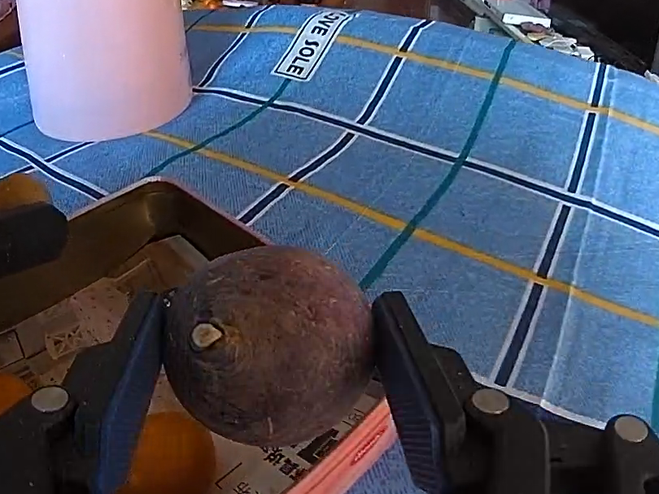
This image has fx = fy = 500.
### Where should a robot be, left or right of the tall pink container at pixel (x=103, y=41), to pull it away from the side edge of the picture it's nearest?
right

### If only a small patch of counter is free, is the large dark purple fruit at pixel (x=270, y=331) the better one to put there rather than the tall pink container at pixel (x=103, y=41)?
yes

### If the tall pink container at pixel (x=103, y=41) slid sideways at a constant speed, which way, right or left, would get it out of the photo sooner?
left

